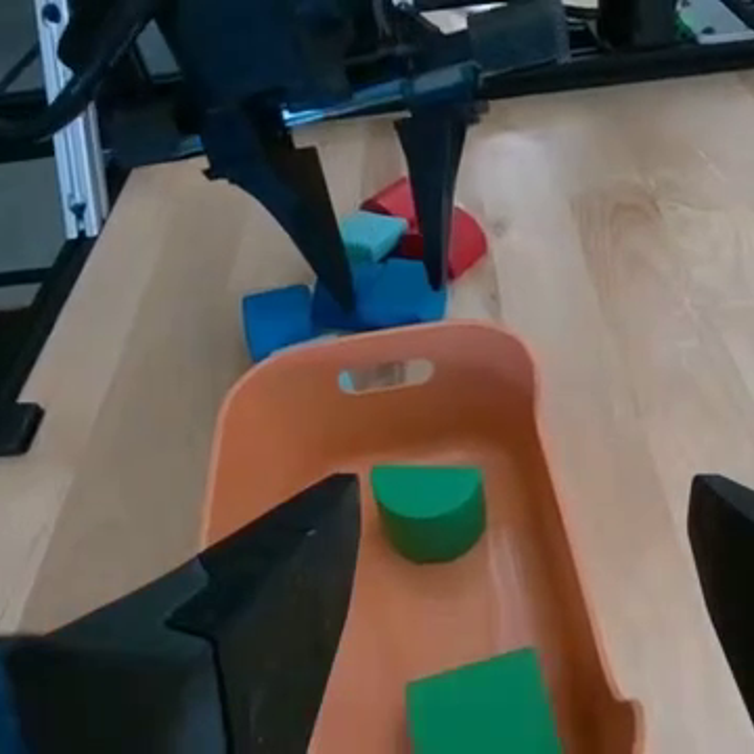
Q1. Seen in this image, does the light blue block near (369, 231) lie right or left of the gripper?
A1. left

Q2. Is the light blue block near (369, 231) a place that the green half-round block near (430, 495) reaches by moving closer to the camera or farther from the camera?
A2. farther

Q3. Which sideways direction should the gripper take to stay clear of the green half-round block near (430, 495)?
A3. right

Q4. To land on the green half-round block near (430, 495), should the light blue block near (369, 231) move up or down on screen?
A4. down

